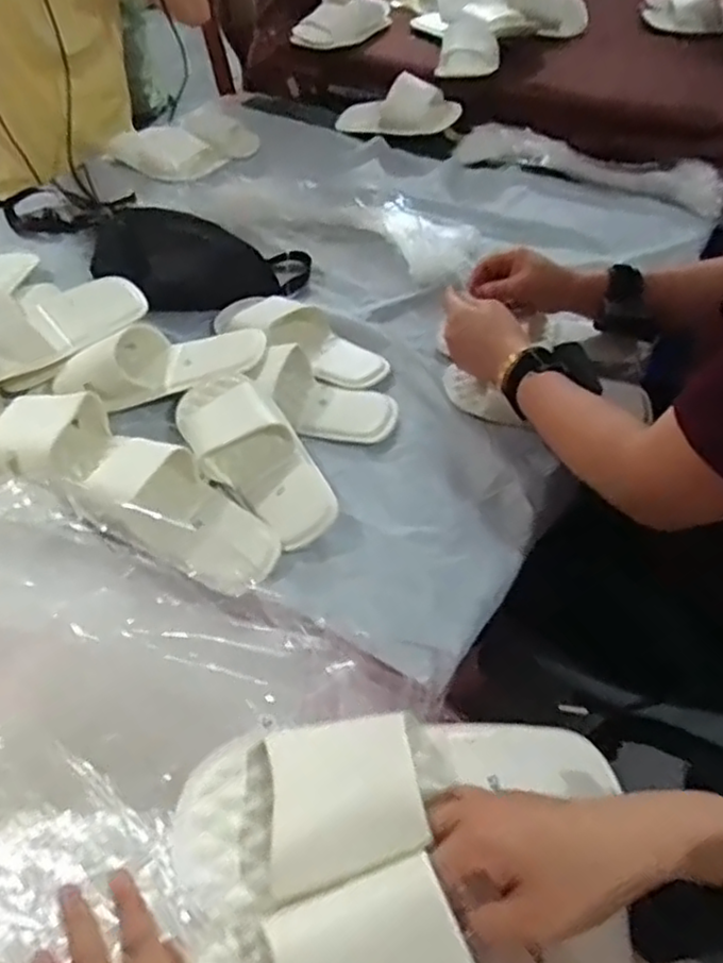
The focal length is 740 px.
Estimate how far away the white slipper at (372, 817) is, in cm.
43.2
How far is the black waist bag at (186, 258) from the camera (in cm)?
97.3
